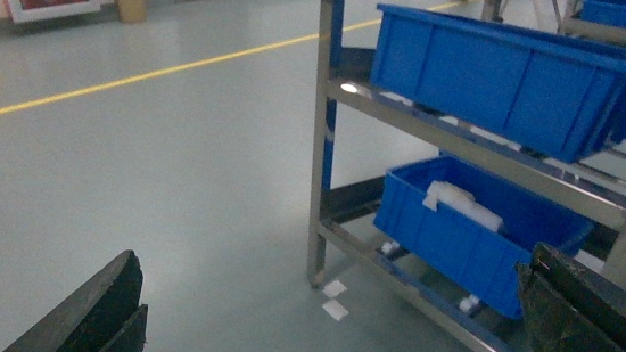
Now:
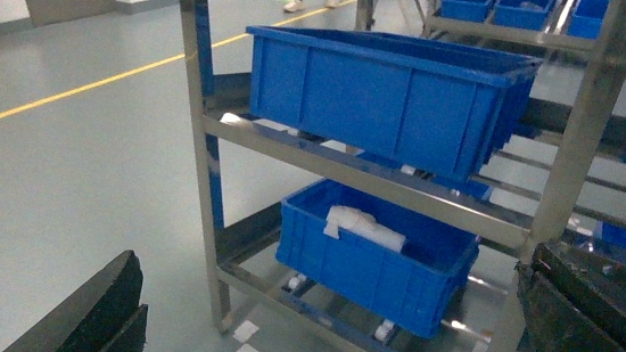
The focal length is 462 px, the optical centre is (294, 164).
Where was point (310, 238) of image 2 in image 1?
[408, 208]
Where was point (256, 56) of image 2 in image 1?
[383, 32]
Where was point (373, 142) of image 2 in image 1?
[484, 117]
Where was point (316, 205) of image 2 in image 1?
[420, 181]
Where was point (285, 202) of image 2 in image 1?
[389, 172]
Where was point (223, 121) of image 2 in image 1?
[345, 88]
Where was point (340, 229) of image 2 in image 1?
[439, 203]
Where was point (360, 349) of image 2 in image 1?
[443, 314]
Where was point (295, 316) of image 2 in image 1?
[385, 276]
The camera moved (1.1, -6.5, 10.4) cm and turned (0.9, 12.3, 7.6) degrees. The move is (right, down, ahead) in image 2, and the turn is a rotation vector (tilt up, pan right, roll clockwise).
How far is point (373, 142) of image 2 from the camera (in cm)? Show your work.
Same point in image 1: (484, 117)
Lens distortion: small
With the camera's turn undone = (484, 117) rotated by (-0.9, -12.3, -7.6) degrees = (369, 110)
Parallax in y = 110 - 142 = -32 px
Pixels from centre = 110 - 164 = -54 px
Depth = (focal length * move down - pixels from centre * move ahead) / parallax = (462 * (-6.5) - (-54) * 10.4) / (-32) = (-3003 - (-561.6)) / (-32) = -2441.4 / (-32) = 76.3 cm
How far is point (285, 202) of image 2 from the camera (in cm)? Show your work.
Same point in image 1: (389, 172)
Lens distortion: small
With the camera's turn undone = (389, 172) rotated by (-0.9, -12.3, -7.6) degrees = (290, 173)
Parallax in y = 173 - 202 = -29 px
Pixels from centre = 173 - 164 = 9 px
Depth = (focal length * move down - pixels from centre * move ahead) / parallax = (462 * (-6.5) - 9 * 10.4) / (-29) = (-3003 - 93.6) / (-29) = -3096.6 / (-29) = 106.8 cm
